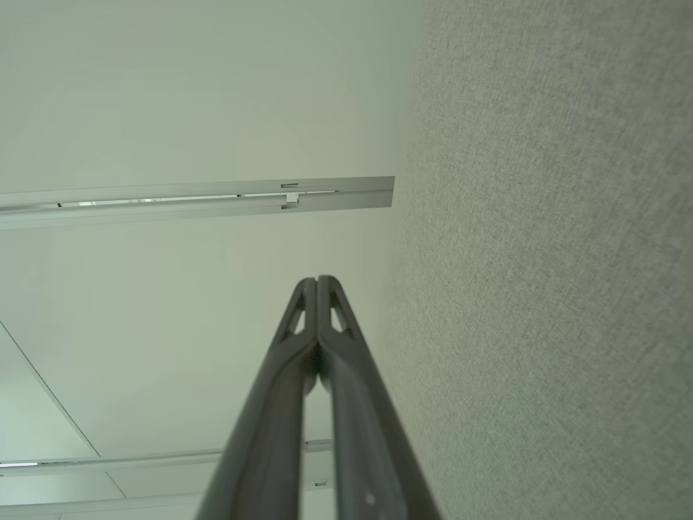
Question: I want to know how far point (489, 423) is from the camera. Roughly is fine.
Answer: It's about 0.24 m away.

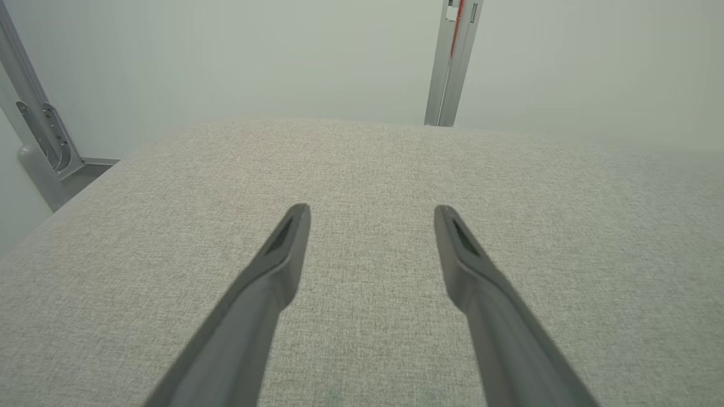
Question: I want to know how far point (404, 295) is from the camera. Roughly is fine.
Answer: It's about 0.21 m away.

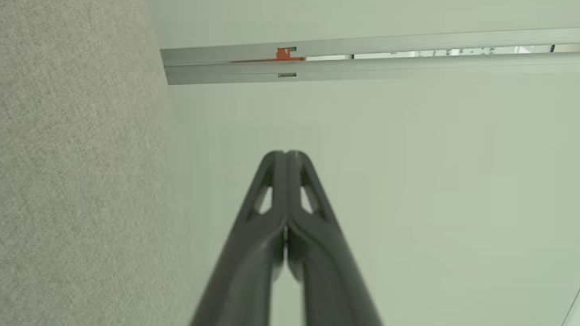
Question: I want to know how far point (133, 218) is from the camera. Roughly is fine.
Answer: It's about 0.32 m away.

